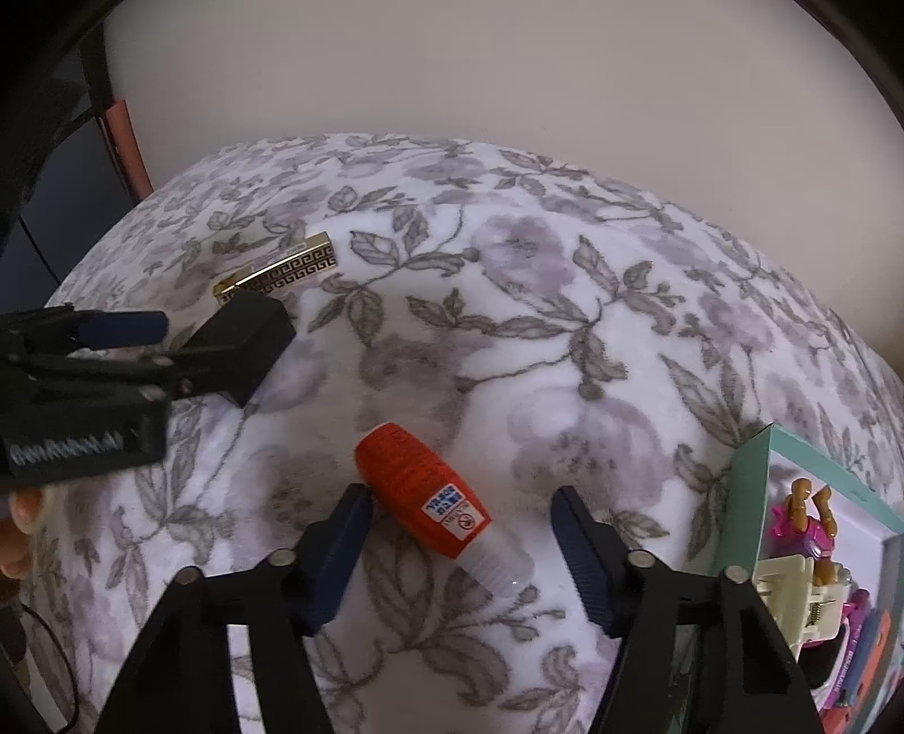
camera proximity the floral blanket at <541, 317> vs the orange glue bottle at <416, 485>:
orange glue bottle
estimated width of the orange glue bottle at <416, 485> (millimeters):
25
